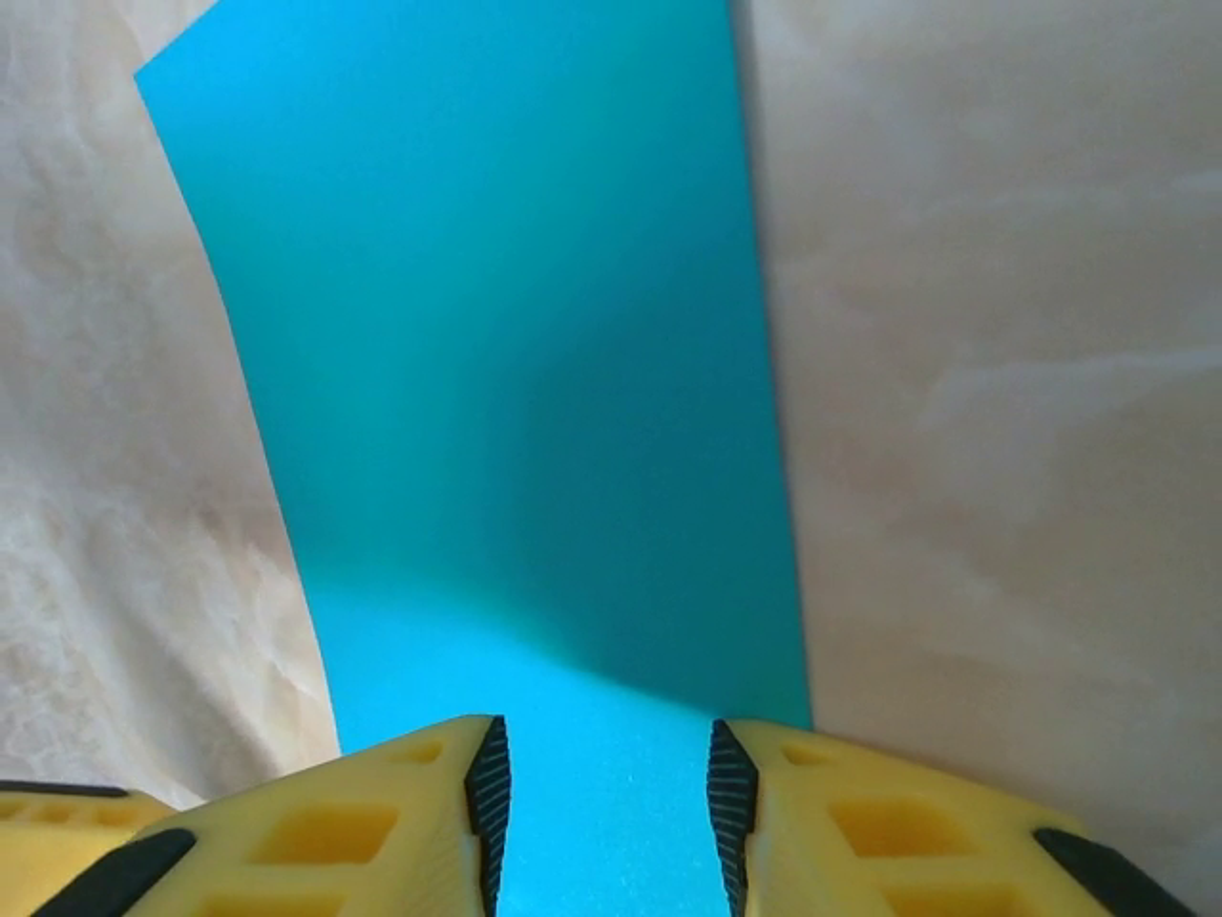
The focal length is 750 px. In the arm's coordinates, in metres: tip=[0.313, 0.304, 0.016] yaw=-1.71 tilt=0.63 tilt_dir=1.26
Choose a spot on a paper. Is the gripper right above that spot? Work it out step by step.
Paper: at (516, 384)
Going straight down, the gripper lands at: (646, 721)
Error right in the picture ≈ -0.020 m
Error up in the picture ≈ 0.043 m
Picture right, in the arm's axes = (cos(yaw), sin(yaw)) = (cos(-1.71), sin(-1.71)) = (-0.139, -0.990)
Picture up, in the arm's axes = (-sin(yaw), cos(yaw)) = (0.990, -0.139)
Move = error right × picture right + error up × picture up = -0.020 × (-0.139, -0.990) + 0.043 × (0.990, -0.139) = (0.045, 0.014) m
Goal = tip + move = (0.313, 0.304) + (0.045, 0.014) = (0.358, 0.318) m
Length of the move = √(0.045² + 0.014²) = 0.047 m
Lined up (within 0.02 m)? 0.047 ≥ 0.02, so no
